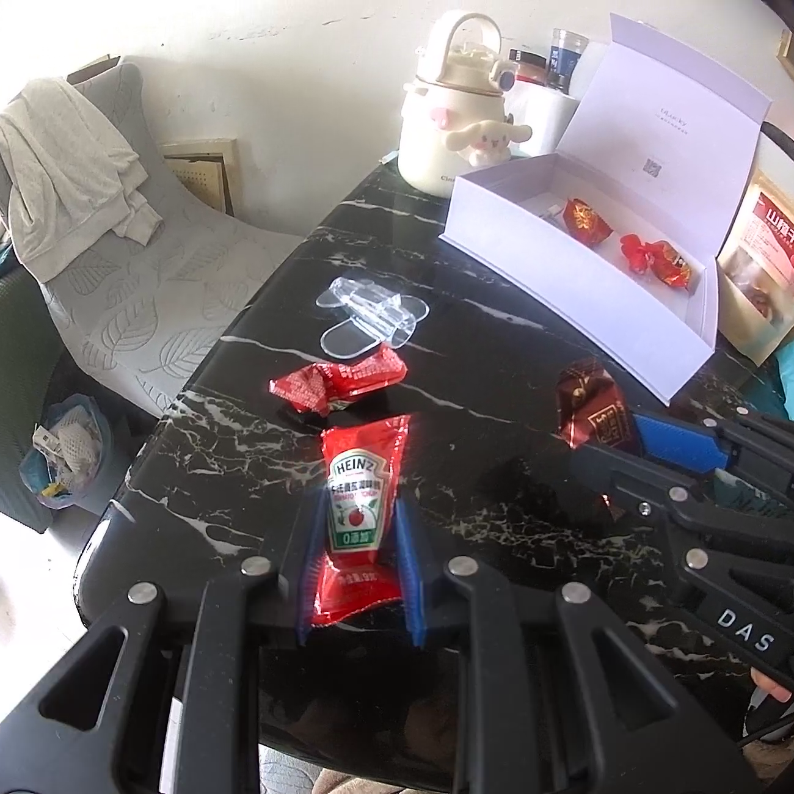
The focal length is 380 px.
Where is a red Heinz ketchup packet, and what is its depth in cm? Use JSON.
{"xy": [355, 507], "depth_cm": 11.4}
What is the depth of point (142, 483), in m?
0.164
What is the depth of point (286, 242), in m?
0.747
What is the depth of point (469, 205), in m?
0.246
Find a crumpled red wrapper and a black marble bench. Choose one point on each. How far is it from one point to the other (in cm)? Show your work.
Crumpled red wrapper: at (339, 386), depth ≈ 18.8 cm
Black marble bench: at (495, 342), depth ≈ 22.4 cm
Gap in the image plane ≈ 9.9 cm
Depth gap = 22.4 - 18.8 = 3.6 cm
Total distance = √(gap in the image plane² + depth gap²) = √(9.9² + 3.6²) = 10.5 cm
